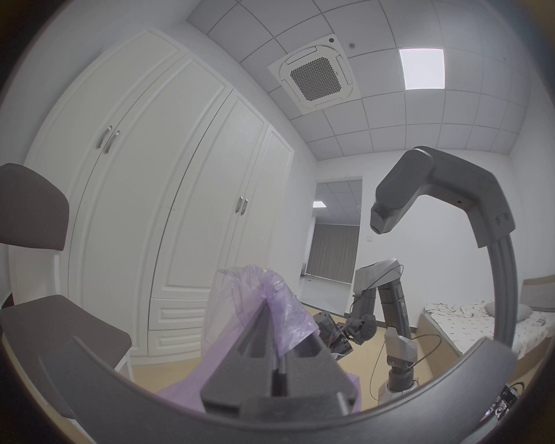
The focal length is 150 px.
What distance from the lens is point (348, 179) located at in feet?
8.691

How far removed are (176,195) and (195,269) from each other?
1.294 ft

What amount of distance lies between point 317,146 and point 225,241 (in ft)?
8.853

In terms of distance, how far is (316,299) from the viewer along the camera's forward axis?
2.960 m

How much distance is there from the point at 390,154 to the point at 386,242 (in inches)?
61.91

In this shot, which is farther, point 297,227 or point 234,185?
point 297,227

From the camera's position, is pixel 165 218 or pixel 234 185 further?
pixel 234 185

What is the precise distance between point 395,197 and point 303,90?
228.2cm

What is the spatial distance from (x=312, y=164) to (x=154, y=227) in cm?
299.2

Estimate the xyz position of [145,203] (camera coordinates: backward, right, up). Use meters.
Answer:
(-0.522, -0.575, 0.087)

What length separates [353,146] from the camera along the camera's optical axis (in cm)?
241.4

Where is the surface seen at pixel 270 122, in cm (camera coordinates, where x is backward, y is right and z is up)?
(-188.0, -10.4, 142.7)

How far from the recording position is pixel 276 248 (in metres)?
2.134

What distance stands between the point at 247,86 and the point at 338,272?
508.5 centimetres

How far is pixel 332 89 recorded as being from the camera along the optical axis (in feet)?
4.792

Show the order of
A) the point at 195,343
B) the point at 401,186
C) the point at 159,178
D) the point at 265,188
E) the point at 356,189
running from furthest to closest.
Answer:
the point at 356,189 → the point at 265,188 → the point at 195,343 → the point at 159,178 → the point at 401,186

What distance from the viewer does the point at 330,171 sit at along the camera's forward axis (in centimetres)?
289.1

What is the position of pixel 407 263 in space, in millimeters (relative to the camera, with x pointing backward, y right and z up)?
(-1671, 1840, -580)

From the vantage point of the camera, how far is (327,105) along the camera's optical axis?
173.8 cm

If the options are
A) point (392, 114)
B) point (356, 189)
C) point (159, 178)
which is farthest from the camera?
point (356, 189)

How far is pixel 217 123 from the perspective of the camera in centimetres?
75.4

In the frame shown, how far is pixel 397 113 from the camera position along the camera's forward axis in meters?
1.435

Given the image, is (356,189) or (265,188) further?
(356,189)
